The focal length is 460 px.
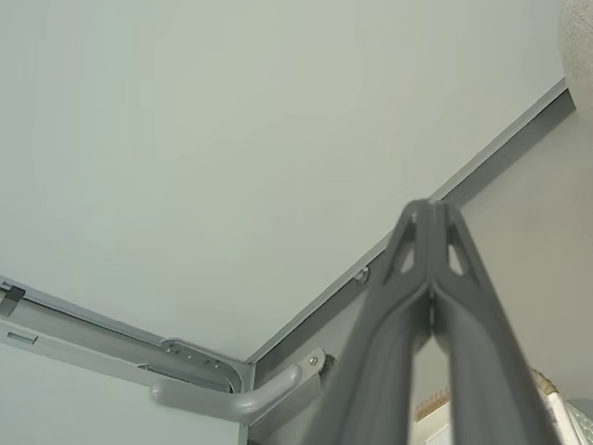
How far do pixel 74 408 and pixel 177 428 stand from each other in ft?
0.496

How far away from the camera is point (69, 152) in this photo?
0.703 m

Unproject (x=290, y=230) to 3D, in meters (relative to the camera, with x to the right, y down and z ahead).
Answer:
(-0.006, 0.012, 0.789)

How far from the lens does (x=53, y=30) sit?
599mm

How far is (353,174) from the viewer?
0.718 metres

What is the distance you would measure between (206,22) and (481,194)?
0.499m

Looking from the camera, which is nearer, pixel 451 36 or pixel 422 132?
pixel 451 36

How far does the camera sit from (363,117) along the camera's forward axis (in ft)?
2.153

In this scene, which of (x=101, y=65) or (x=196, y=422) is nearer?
(x=101, y=65)

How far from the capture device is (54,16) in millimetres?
588

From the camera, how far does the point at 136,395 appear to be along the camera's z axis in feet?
2.668

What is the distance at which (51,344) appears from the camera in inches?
30.97

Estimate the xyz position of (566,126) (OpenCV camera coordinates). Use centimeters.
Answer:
(42.6, -15.0, 65.3)

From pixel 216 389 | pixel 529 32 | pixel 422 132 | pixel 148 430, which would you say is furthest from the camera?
pixel 216 389

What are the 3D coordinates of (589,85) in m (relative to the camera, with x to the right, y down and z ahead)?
(0.207, -0.097, 0.284)

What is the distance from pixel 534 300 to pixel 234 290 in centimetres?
51.3

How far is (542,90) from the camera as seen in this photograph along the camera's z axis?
0.618m

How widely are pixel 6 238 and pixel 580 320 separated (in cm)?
81.4

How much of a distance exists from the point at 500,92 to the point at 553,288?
0.292 m

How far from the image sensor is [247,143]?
2.264 ft

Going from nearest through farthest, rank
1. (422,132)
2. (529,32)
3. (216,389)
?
(529,32), (422,132), (216,389)

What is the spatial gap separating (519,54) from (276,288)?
57.0 centimetres

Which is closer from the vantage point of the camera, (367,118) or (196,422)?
(367,118)
